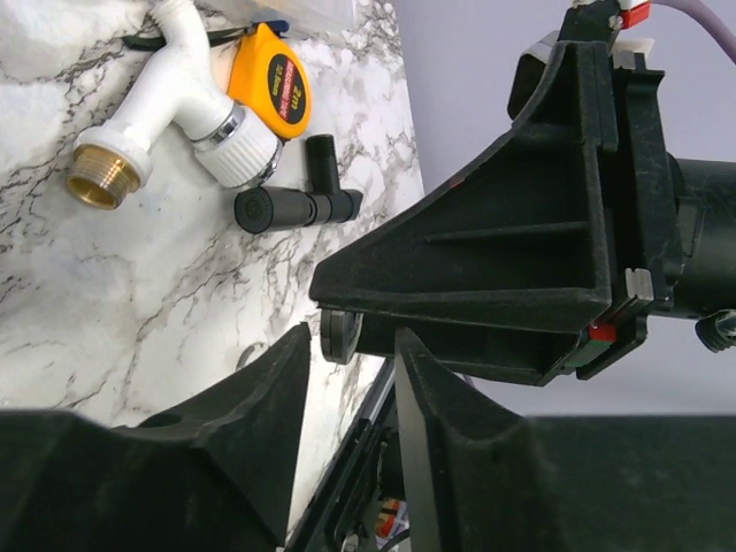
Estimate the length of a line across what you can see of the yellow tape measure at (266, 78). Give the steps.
Physical size ≈ 5.7 cm
Opposite edges: (239, 50), (308, 122)
Apparent size = √((308 − 239)² + (122 − 50)²) = 100 px
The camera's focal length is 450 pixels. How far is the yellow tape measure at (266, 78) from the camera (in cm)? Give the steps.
Depth = focal length × physical size / apparent size = 450 × 5.7 / 100 = 25.6 cm
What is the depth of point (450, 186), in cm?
14.2
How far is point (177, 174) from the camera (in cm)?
22.2
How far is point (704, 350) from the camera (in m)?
0.582
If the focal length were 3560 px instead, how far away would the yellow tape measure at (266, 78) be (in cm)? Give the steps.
Depth = focal length × physical size / apparent size = 3560 × 5.7 / 100 = 202.9 cm
